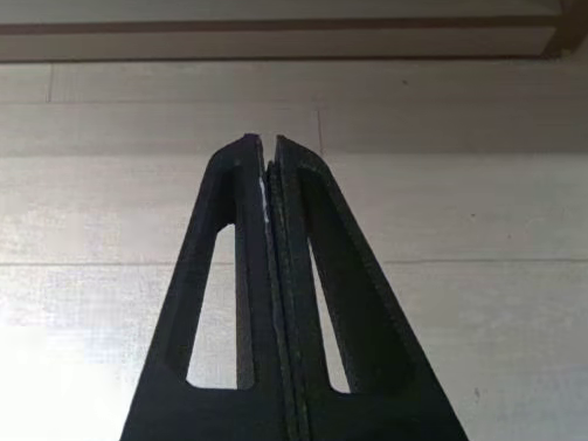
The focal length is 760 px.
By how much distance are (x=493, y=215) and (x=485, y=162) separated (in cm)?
6.4

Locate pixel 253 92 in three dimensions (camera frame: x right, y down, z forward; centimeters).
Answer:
(-4.8, -14.7, 86.5)

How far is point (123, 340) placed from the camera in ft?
2.411

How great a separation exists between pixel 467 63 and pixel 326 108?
176mm

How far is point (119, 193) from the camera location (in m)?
0.799

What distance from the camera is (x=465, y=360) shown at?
2.493 feet

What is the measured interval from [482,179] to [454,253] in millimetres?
94

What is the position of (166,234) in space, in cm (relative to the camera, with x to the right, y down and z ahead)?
(-13.3, 1.4, 78.5)

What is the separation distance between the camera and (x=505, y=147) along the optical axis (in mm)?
861

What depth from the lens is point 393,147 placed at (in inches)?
33.51

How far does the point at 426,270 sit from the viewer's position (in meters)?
0.795

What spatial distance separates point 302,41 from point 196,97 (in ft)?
0.438

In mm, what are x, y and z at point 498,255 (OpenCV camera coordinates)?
(206, 34, 810)

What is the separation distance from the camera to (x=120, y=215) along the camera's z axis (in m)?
0.788

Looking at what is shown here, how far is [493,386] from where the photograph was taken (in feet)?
2.470

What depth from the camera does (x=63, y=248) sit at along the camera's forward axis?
30.20 inches

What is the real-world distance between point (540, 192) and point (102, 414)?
1.666ft

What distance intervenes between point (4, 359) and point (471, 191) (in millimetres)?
512
